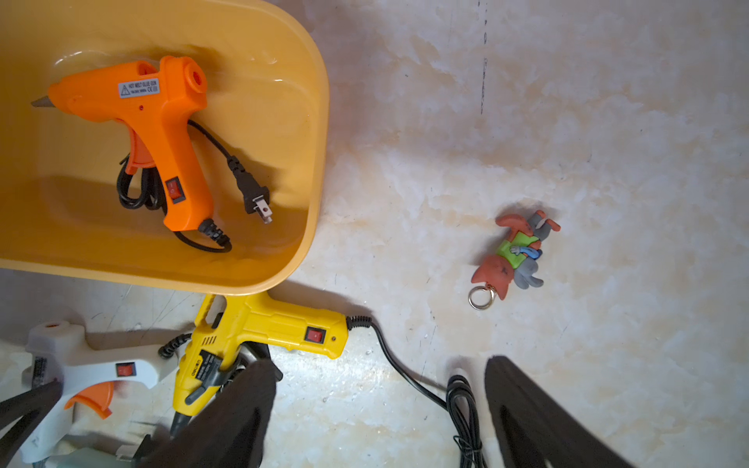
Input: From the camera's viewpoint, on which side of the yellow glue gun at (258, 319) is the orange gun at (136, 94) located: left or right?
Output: left
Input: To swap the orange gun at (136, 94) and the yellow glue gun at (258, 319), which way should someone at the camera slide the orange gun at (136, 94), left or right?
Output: right
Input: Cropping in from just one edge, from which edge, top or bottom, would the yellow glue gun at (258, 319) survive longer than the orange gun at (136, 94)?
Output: top
